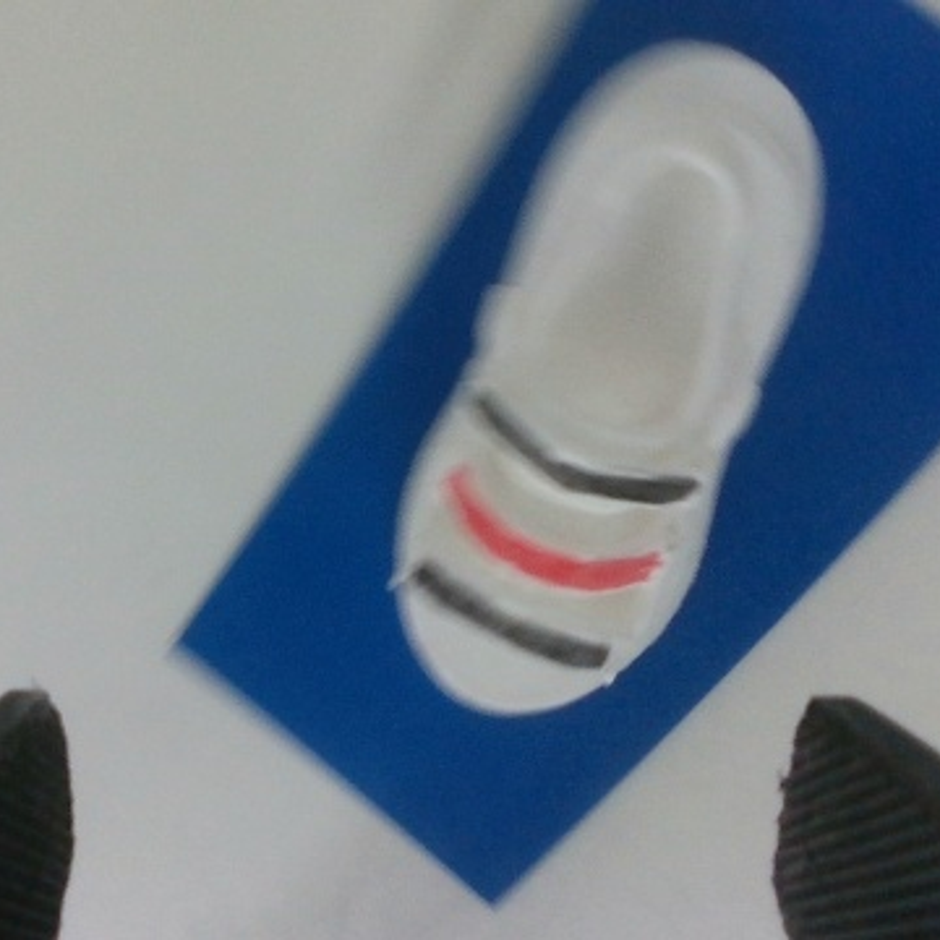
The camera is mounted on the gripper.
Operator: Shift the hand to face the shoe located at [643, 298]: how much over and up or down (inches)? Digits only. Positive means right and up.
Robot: 2.0, 0.8
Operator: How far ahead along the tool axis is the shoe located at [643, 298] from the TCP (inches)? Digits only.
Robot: 5.1
